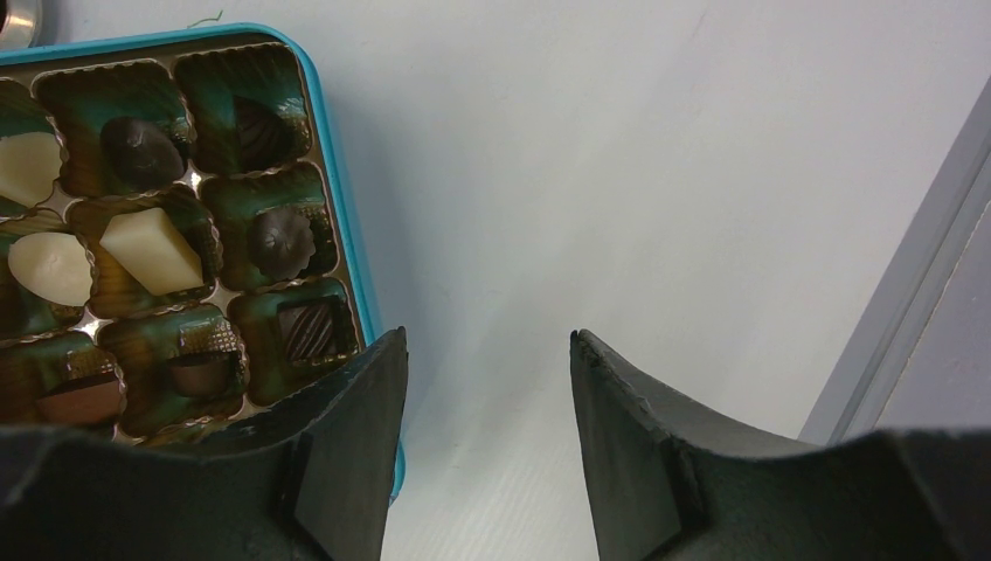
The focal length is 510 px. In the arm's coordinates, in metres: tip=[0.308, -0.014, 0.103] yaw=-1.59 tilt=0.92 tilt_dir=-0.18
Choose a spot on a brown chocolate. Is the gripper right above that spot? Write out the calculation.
Brown chocolate: at (81, 402)
Where the gripper would land: (449, 320)
Gap right in the picture: about -0.133 m
Gap up in the picture: about -0.024 m
Picture right, in the arm's axes = (cos(yaw), sin(yaw)) = (cos(-1.59), sin(-1.59)) = (-0.019, -1.000)
Picture up, in the arm's axes = (-sin(yaw), cos(yaw)) = (1.000, -0.019)
Move = gap right * picture right + gap up * picture up = -0.133 * (-0.019, -1.000) + (-0.024) * (1.000, -0.019) = (-0.021, 0.133) m
Target = tip + move = (0.308, -0.014) + (-0.021, 0.133) = (0.287, 0.119) m
Distance to move = sqrt((-0.021)^2 + 0.133^2) = 0.135 m
Lined up (within 0.02 m)? 0.135 >= 0.02, so no
